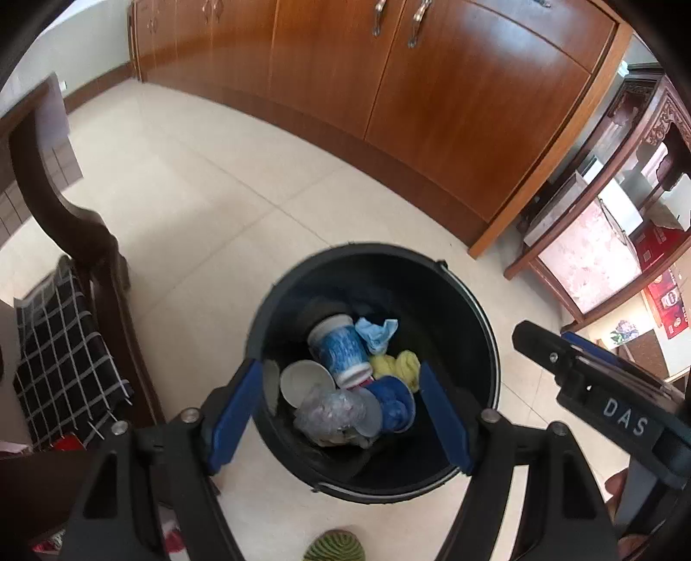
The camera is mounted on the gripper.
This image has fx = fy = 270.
The black bin at (475, 311) is at a depth of 25.2 centimetres.
The tiled floor at (194, 194) is at a depth of 57.7 centimetres.
The spot at (408, 86) is at a depth of 42.9 centimetres.
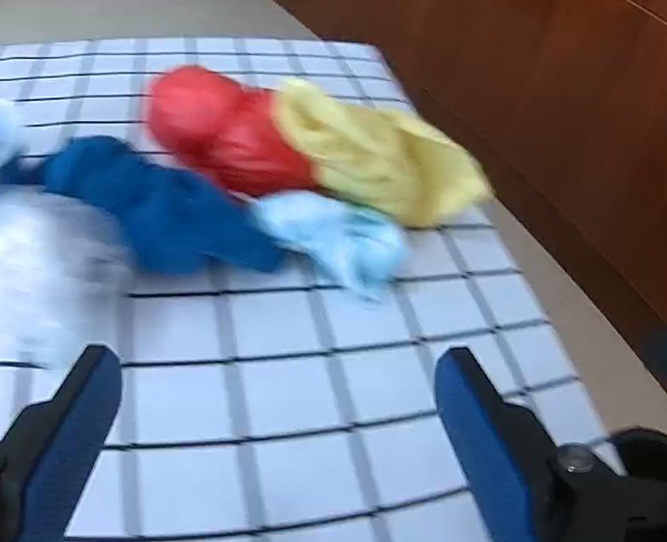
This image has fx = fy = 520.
The pale blue bag at (338, 239) is at a depth of 25.1 centimetres.
The checked tablecloth at (202, 446) is at a depth of 19.5 centimetres.
The yellow bag at (372, 150) is at a depth of 25.3 centimetres.
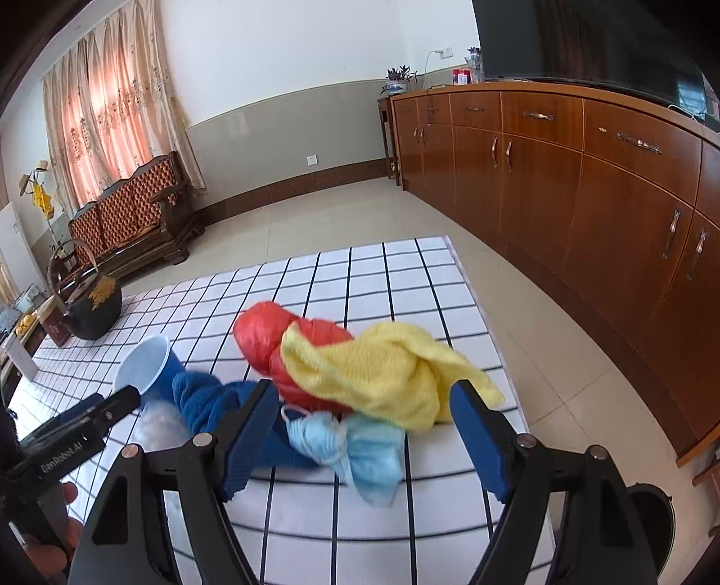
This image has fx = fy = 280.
The mask at (360, 455) is at a depth of 13.9 centimetres.
The spot at (281, 422) is at a depth of 16.6 centimetres.
The spot at (395, 434) is at a depth of 14.8 centimetres.
